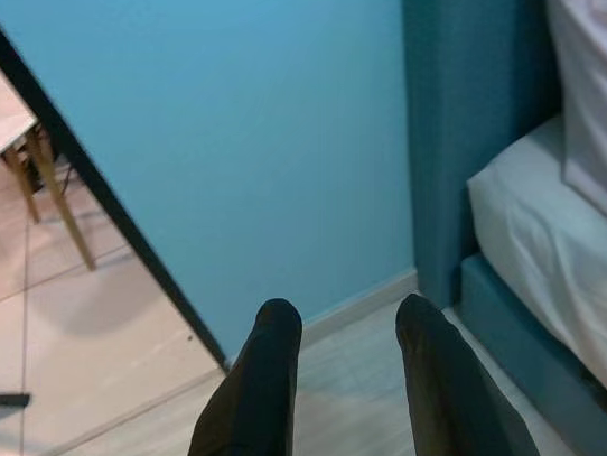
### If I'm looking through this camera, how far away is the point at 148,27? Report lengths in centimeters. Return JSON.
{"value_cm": 47.6}

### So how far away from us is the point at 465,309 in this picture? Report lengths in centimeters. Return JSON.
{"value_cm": 83.4}

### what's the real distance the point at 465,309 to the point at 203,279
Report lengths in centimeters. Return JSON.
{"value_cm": 47.5}

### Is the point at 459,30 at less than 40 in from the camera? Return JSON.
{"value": true}

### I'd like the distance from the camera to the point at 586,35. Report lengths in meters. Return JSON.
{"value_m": 0.457}

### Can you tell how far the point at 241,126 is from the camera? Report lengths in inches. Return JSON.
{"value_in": 23.1}

